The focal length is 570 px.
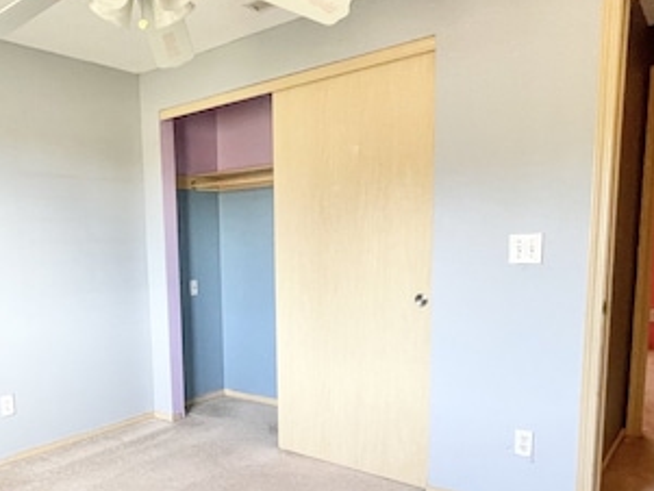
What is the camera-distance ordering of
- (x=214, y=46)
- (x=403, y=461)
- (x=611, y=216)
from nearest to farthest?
(x=611, y=216), (x=403, y=461), (x=214, y=46)

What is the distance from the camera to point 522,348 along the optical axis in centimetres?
252

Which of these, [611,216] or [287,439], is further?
[287,439]

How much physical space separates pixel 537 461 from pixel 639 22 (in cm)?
220

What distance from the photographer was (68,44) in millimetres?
3109

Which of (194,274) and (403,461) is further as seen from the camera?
(194,274)

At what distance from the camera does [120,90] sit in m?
3.65

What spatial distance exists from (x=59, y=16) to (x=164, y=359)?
2159 mm

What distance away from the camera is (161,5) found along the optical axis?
64.2 inches

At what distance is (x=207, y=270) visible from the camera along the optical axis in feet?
14.2

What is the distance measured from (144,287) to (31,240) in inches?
35.2

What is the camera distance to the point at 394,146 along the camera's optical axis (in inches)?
115

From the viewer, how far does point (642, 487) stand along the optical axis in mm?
2918

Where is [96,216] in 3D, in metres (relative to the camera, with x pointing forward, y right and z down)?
(3.43, -1.47, -0.18)

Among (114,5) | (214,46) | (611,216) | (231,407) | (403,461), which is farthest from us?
(231,407)

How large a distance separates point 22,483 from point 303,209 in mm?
2094

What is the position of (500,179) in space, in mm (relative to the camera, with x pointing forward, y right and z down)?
(2572, 680, -249)

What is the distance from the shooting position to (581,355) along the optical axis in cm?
239

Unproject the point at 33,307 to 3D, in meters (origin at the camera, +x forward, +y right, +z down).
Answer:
(3.03, -1.71, 0.36)

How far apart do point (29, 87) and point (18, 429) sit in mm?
1945

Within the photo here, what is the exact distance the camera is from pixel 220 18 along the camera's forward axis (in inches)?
118

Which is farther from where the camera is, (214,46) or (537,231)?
(214,46)

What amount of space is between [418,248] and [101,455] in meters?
2.11
